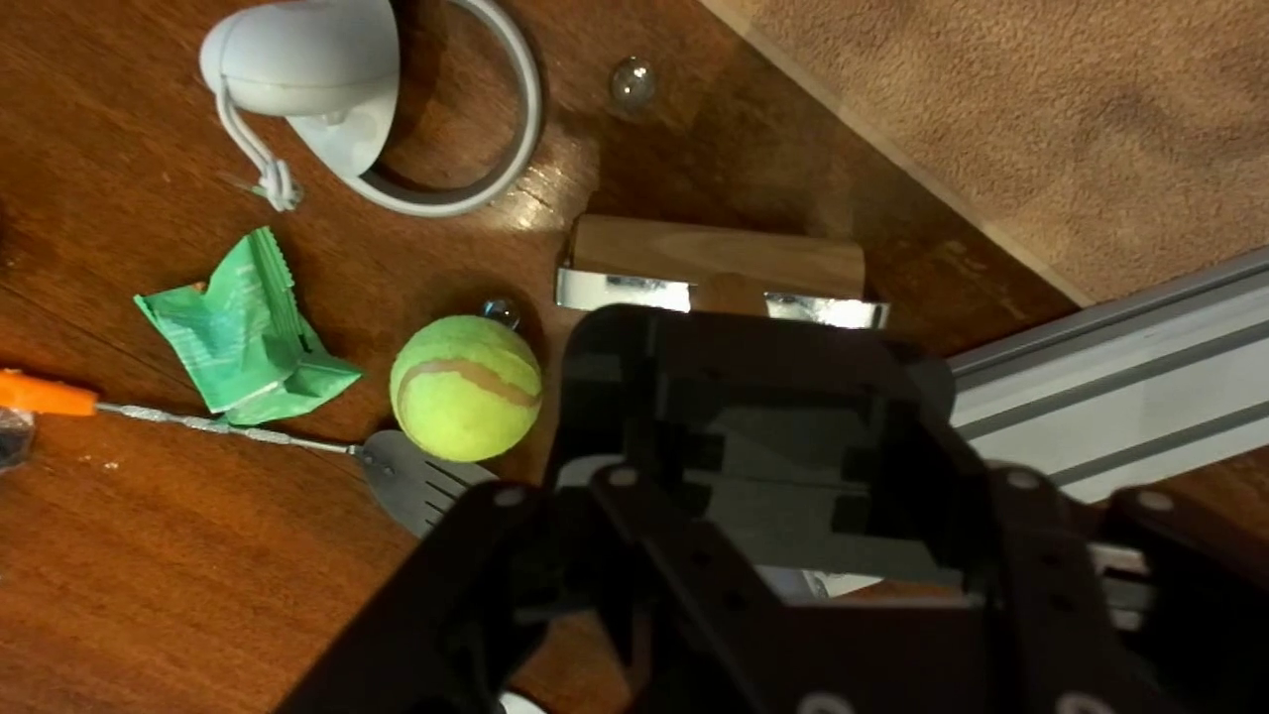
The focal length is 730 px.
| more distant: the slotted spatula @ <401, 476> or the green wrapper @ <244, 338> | slotted spatula |
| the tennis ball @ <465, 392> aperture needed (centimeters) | 6.2 |
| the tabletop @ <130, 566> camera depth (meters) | 0.370 |
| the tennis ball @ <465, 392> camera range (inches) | 11.4 |
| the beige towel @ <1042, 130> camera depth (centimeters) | 32.4 |
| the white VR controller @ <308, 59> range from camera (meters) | 0.202 |
